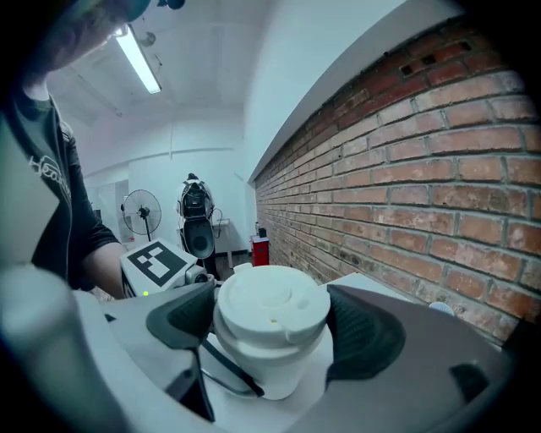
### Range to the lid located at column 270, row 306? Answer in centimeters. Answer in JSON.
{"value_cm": 6.3}

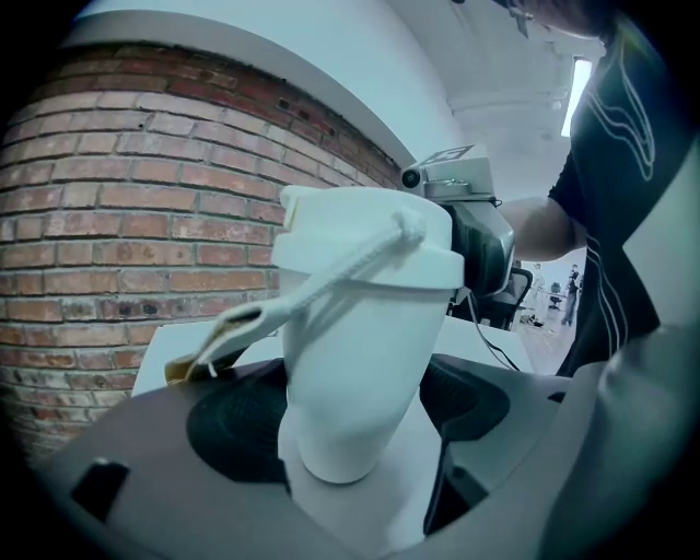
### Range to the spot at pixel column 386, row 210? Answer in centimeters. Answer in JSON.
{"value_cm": 4.6}

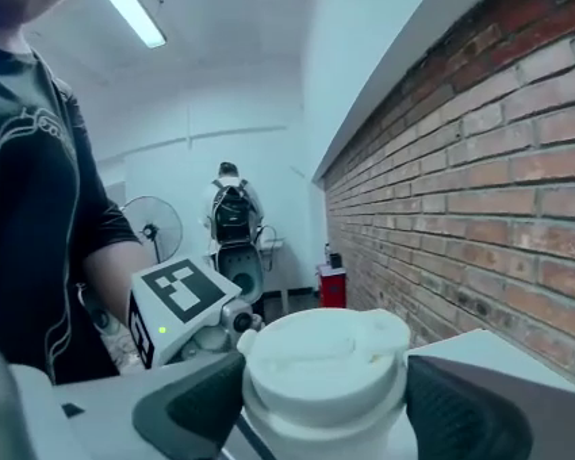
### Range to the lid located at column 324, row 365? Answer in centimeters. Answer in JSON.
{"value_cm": 6.7}

